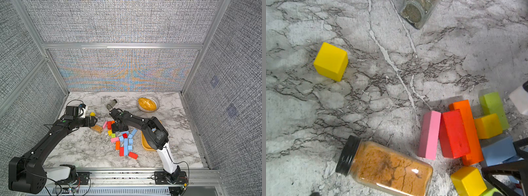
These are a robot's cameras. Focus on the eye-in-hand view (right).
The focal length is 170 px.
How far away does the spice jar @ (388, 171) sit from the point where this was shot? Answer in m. 0.183 meters
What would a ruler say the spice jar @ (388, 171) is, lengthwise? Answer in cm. 10.2 centimeters
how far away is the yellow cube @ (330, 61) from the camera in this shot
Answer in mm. 200 millimeters
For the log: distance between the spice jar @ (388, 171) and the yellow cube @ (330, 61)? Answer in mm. 136 millimeters
